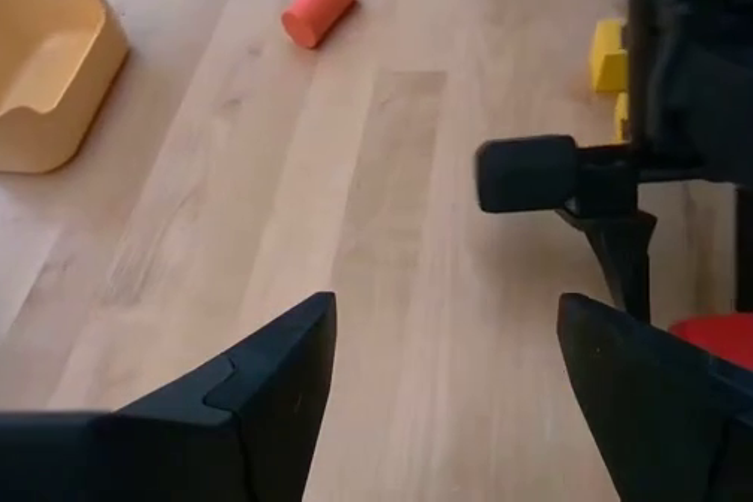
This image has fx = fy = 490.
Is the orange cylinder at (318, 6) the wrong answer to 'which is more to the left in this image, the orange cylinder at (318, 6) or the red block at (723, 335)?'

No

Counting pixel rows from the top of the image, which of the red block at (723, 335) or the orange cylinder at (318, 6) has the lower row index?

The orange cylinder

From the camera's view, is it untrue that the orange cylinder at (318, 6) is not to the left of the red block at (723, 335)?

Yes

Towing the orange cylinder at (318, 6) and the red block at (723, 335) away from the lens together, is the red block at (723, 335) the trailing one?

Yes

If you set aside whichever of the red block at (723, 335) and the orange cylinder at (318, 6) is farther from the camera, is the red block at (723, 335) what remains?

Yes

